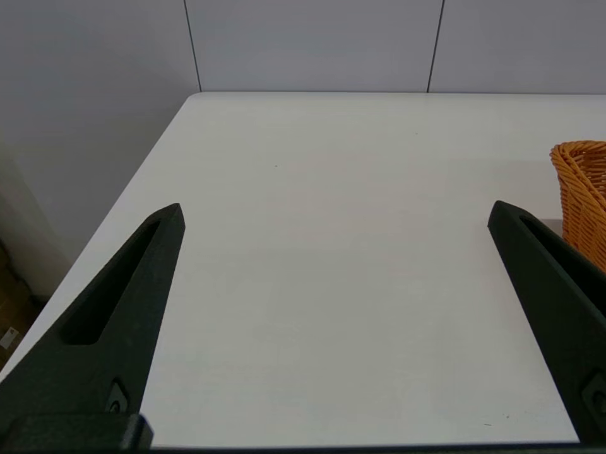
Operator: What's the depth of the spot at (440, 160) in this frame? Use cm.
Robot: 53.7 centimetres.
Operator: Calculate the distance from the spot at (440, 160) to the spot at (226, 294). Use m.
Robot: 0.339 metres.
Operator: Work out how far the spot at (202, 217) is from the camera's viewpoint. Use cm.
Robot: 45.0 centimetres.
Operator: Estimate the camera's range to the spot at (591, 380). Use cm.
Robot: 7.7 centimetres.
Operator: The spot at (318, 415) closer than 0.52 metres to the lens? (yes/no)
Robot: Yes.
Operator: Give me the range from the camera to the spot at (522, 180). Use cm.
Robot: 50.1 centimetres.
